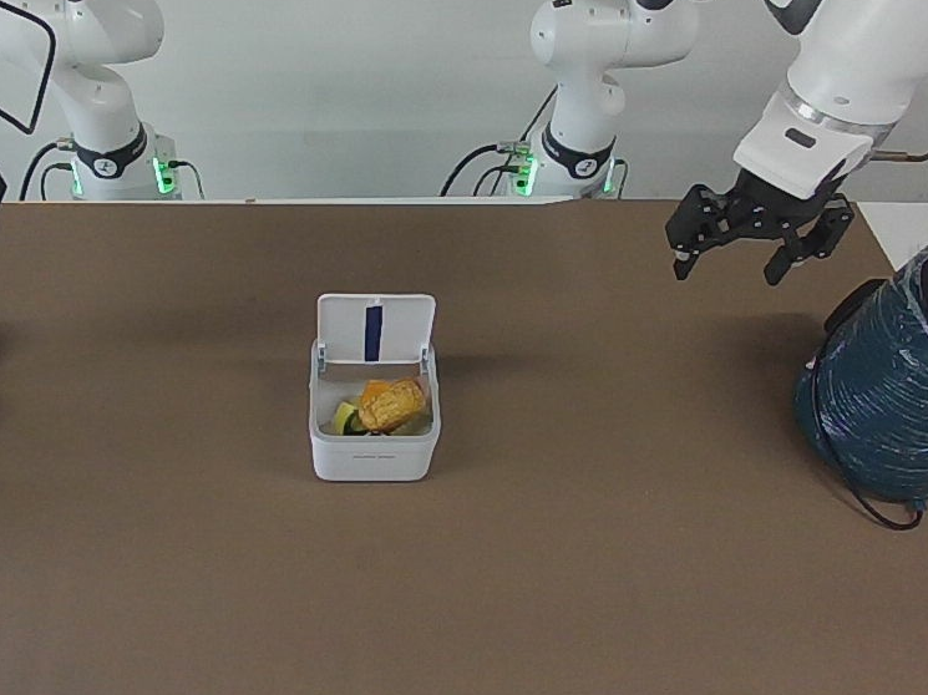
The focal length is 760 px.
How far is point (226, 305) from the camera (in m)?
1.111
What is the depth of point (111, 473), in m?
0.950
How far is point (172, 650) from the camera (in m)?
0.830
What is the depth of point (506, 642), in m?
0.844
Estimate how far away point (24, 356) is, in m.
1.050
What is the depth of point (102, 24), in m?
1.083
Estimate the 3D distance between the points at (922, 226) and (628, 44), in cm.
58.5
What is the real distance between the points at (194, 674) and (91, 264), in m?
0.624
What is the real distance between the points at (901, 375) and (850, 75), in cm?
45.2
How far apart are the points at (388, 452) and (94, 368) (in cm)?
43.4
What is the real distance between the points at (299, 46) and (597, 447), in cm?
117.4
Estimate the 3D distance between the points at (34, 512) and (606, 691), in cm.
68.2
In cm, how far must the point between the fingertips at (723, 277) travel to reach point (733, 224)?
8.6
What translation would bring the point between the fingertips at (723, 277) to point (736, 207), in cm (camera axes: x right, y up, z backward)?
-3.0, 5.3, 8.7
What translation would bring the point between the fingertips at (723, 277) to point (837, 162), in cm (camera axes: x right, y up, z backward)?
-1.1, 6.5, 19.6
